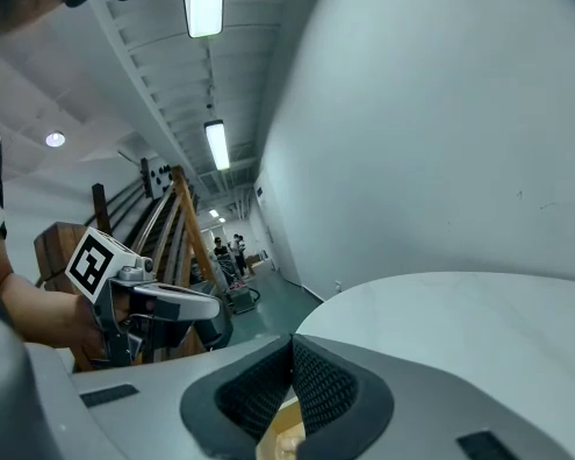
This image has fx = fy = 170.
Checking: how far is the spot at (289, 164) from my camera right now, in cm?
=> About 169.9cm.
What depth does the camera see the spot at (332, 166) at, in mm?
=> About 1064mm.
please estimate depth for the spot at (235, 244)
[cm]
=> About 403.5cm.
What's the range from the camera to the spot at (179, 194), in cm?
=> About 223.9cm.
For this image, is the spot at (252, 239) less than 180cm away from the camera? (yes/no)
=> No.
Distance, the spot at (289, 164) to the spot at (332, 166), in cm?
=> About 72.9cm.
